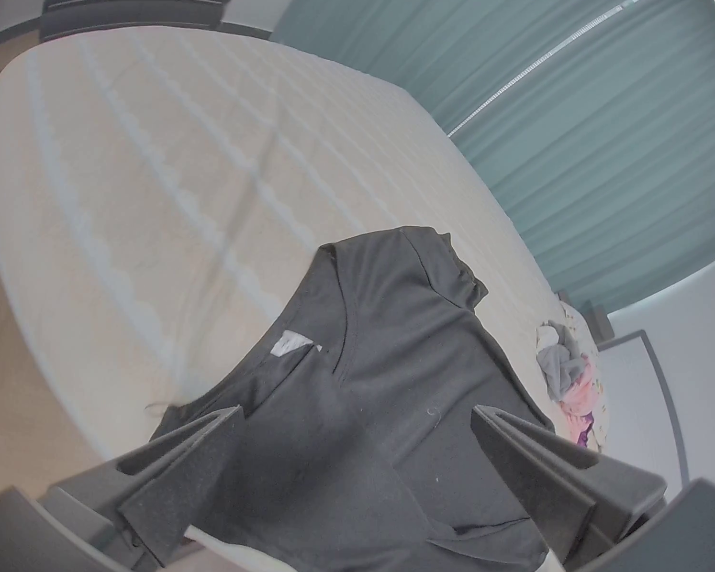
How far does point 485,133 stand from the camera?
4.055 feet

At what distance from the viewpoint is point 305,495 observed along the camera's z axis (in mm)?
129

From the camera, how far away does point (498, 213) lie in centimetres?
98.1

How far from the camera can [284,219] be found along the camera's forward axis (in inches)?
8.93

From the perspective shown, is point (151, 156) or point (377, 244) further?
point (377, 244)

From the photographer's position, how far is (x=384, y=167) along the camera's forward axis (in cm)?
41.4

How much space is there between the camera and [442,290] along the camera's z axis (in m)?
0.35

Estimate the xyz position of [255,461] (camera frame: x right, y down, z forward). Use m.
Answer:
(-0.062, 0.107, 0.125)

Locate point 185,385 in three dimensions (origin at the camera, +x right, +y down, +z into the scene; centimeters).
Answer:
(-10.2, 5.8, 12.3)

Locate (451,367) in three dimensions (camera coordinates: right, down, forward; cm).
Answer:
(11.5, 10.0, 28.5)

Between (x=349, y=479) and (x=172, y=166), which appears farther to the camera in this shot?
(x=172, y=166)

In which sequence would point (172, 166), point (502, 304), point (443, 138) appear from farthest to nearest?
point (443, 138)
point (502, 304)
point (172, 166)

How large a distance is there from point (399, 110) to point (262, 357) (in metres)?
0.88

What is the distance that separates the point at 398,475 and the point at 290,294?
0.18 metres

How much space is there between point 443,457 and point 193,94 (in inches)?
19.31

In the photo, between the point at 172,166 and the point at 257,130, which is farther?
the point at 257,130

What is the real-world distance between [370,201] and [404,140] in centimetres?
36.4

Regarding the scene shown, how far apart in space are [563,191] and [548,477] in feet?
5.69

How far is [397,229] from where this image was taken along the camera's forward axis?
328 mm

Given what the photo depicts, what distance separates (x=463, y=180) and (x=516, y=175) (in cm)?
79.3

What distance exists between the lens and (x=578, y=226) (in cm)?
120.8

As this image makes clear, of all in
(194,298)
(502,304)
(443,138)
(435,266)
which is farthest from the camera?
(443,138)

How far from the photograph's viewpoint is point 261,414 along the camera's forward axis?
14.1 centimetres
